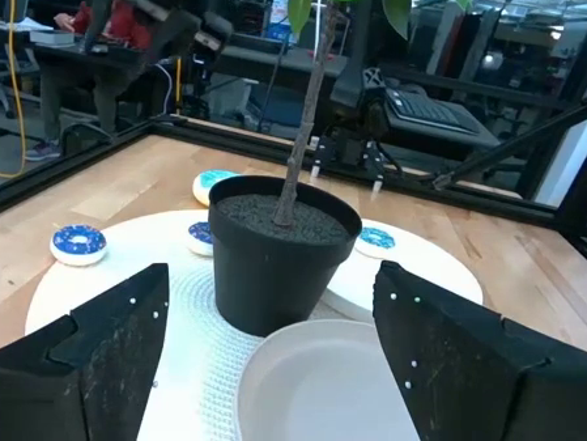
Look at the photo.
Q: How far back from the lens is the matte black round pot?
A: 12 inches
Q: How far back from the lens is the white plate at column 317, row 389?
A: 12 inches
Q: How far back from the lens is the blue-iced donut at column 79, row 242?
A: 15 inches
Q: Please work out how wide the blue-iced donut at column 79, row 242 is.
A: 2 inches
